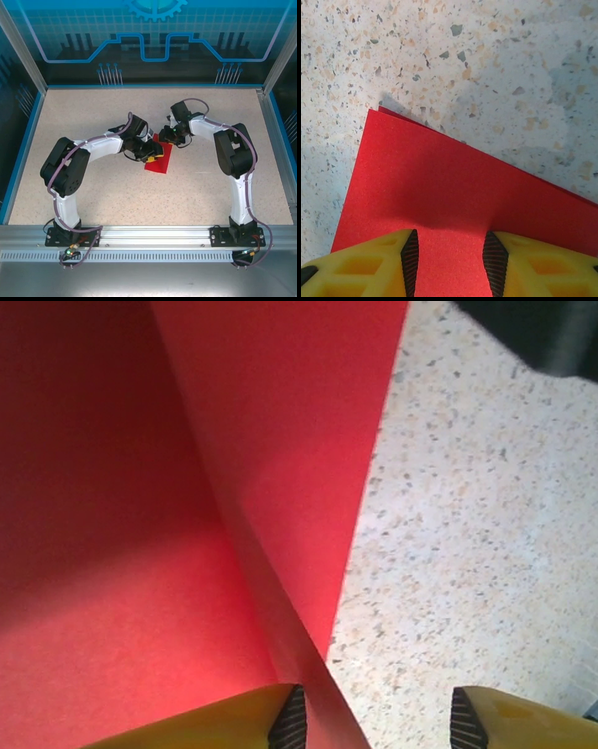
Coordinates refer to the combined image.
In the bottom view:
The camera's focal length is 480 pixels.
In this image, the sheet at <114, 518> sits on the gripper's left.
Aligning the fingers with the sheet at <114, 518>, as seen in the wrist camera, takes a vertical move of 2.9 cm up.
